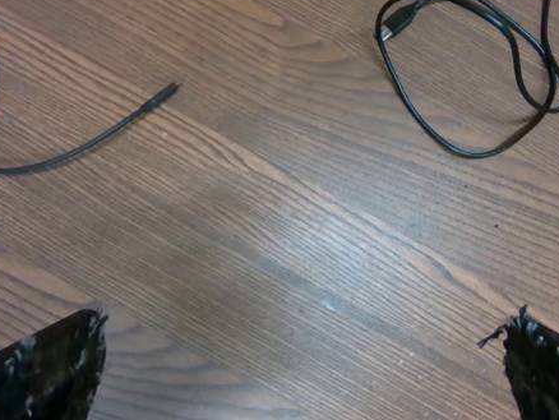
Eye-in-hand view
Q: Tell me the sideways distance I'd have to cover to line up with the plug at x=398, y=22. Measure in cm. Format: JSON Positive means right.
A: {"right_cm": 8.1}
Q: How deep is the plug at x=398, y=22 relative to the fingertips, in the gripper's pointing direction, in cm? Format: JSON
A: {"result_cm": 34.5}
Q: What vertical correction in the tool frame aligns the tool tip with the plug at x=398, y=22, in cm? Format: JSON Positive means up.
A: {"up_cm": 4.4}
